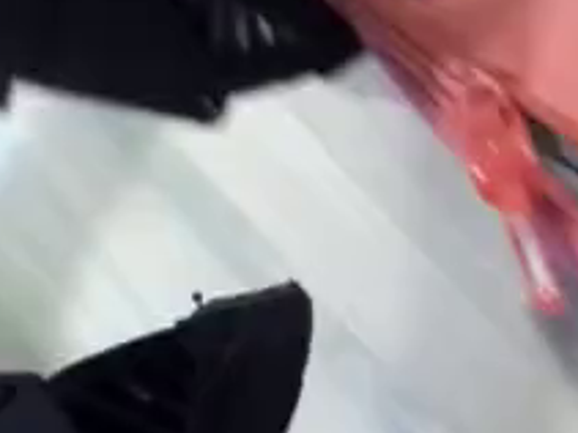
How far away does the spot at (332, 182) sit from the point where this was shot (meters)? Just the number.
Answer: 0.397
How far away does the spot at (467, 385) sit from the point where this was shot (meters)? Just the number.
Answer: 0.377
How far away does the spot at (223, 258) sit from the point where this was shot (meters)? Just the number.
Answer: 0.429
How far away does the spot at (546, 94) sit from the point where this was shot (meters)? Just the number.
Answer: 0.268
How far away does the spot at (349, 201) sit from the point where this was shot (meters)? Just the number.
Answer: 0.394
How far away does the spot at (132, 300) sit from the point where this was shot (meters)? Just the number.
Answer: 0.456
